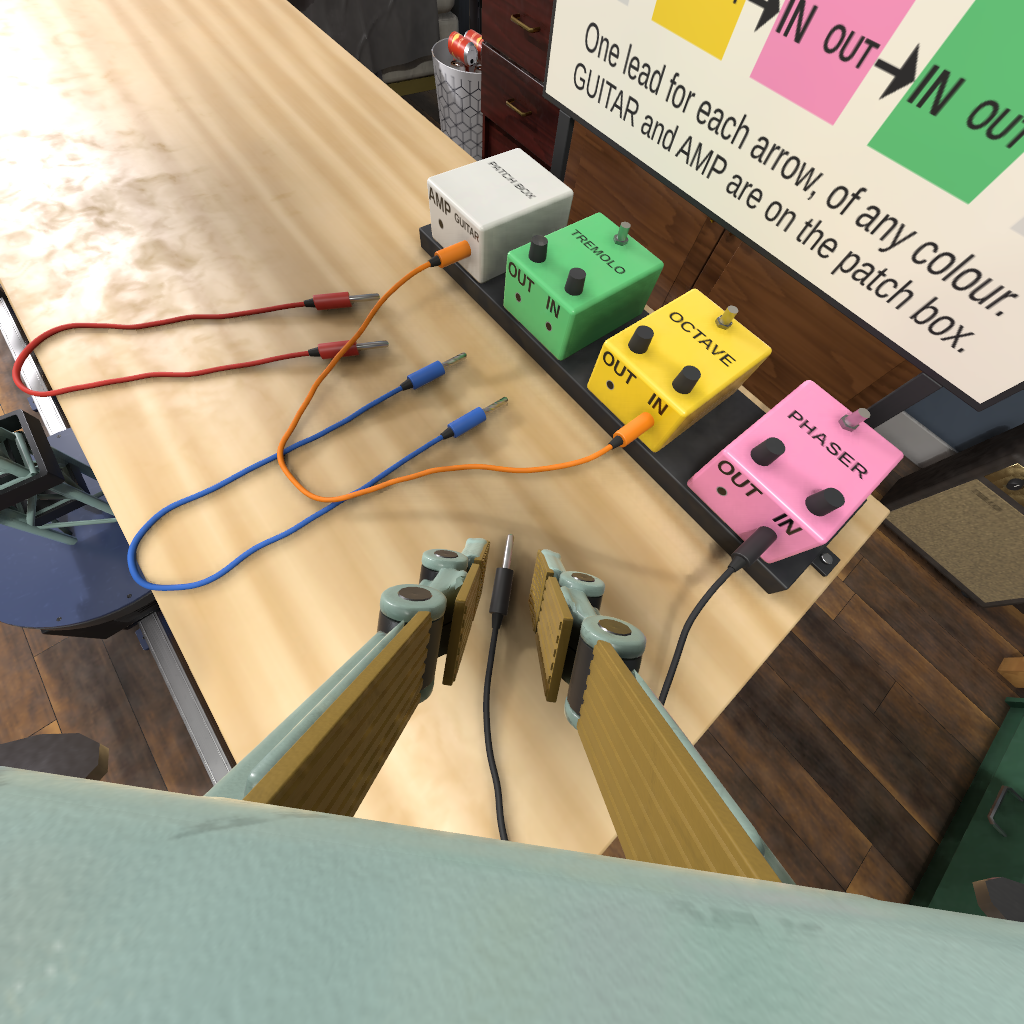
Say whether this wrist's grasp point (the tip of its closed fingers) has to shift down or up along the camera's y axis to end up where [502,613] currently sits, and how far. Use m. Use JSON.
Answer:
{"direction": "down", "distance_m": 0.036}

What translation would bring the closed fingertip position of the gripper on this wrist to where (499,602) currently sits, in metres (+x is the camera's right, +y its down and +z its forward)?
(-0.008, 0.028, 0.081)

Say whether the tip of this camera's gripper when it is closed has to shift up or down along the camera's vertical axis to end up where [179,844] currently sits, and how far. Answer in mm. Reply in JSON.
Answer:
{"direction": "up", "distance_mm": 18}

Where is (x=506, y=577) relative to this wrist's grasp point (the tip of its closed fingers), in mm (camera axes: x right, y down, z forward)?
(-3, 11, 88)

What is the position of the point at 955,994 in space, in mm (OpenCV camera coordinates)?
(26, 29, 22)

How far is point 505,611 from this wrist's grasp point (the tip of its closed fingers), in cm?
8.8

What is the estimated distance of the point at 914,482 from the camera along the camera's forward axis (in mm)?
1229

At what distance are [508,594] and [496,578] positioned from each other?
0.050 feet

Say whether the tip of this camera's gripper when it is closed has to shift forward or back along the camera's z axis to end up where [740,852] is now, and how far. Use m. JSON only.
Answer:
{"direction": "back", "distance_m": 0.141}

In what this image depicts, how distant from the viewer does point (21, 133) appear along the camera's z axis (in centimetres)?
45.3

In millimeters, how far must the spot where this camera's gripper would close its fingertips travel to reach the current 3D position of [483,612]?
100

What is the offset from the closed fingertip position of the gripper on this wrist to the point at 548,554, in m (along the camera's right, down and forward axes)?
(0.021, -0.015, 0.009)

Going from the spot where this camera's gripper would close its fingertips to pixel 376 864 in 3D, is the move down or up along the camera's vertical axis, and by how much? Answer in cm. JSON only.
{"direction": "up", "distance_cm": 1.6}

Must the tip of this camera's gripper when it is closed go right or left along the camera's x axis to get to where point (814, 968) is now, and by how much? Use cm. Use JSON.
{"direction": "right", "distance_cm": 2.0}

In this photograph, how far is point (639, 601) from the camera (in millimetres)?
301

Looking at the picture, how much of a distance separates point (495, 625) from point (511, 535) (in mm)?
70

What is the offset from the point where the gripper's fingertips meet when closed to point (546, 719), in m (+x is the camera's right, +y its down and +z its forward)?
(0.026, 0.107, 0.066)

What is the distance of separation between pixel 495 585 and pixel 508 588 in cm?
1.0

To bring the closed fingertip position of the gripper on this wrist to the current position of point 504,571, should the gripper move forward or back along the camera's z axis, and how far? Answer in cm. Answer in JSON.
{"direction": "forward", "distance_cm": 9.0}

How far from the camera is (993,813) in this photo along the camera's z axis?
85.5 centimetres
